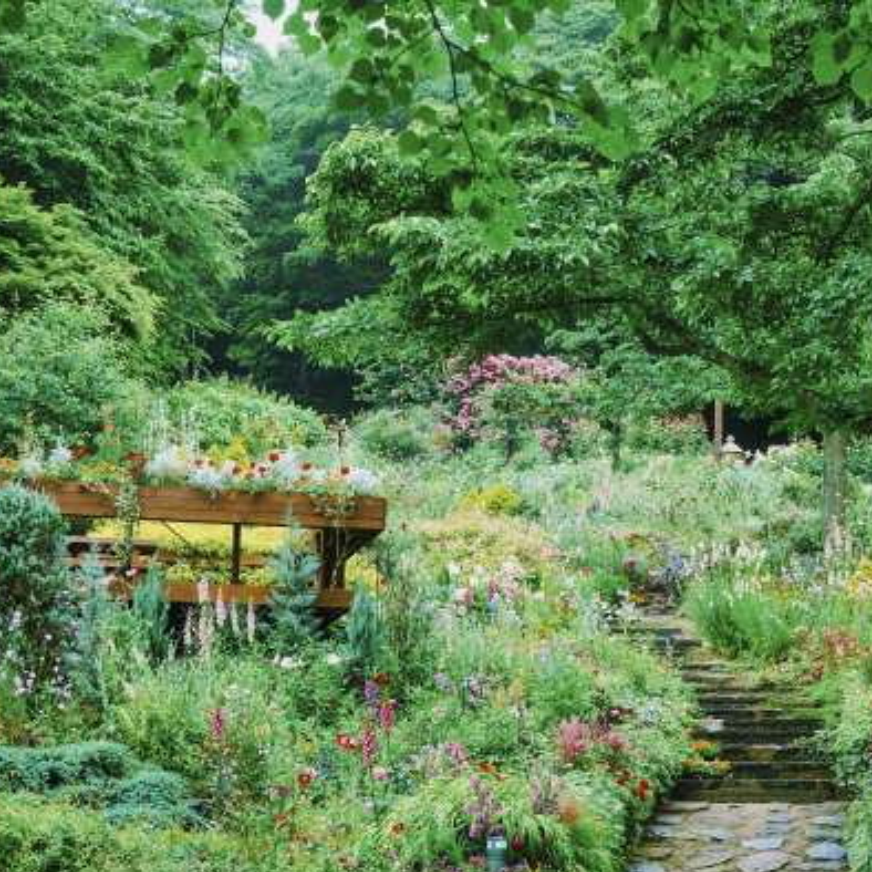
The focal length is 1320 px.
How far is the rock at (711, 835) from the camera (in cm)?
777.7
